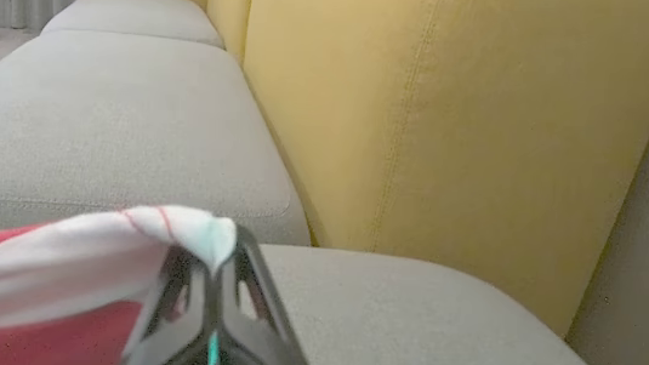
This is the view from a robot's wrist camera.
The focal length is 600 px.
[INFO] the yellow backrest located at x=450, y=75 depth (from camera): 64 centimetres
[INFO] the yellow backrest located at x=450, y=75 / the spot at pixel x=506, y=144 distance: 10 centimetres
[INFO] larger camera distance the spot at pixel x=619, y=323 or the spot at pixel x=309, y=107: The spot at pixel x=309, y=107
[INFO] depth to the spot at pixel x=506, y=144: 68 centimetres
